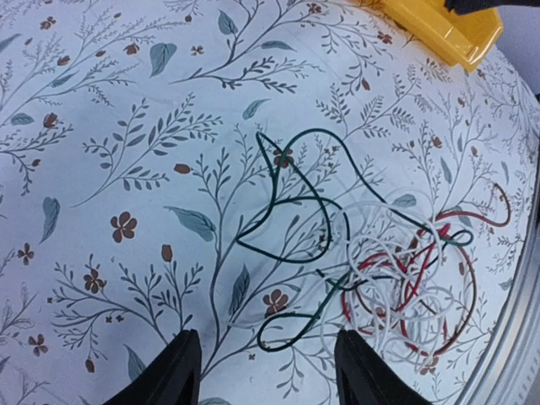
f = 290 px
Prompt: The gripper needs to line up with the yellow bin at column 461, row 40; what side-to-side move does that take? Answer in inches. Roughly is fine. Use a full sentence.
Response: Centering the tool tip on the yellow bin at column 461, row 40 calls for a sideways translation of 8 inches to the right.

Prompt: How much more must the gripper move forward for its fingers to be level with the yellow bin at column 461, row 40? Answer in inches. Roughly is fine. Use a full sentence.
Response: Projected onto the approach axis, the distance from the fingertips to the yellow bin at column 461, row 40 comes to 8 inches.

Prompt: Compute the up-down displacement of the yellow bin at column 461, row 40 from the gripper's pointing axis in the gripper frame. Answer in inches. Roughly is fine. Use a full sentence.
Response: In the tool frame, the up-or-down offset from the tool line to the yellow bin at column 461, row 40 is 5 inches up.

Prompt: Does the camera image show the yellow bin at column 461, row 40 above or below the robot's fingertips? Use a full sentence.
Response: In the camera image, the yellow bin at column 461, row 40 is above the robot's fingertips.

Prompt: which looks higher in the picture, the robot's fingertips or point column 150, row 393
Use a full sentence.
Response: The robot's fingertips are higher in the picture.

